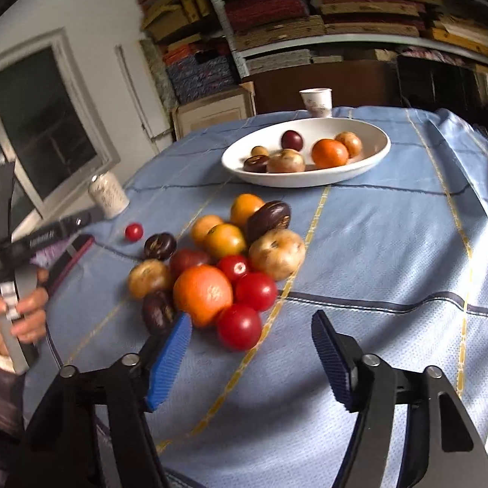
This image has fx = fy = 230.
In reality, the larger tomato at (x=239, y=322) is 3.0 cm wide.
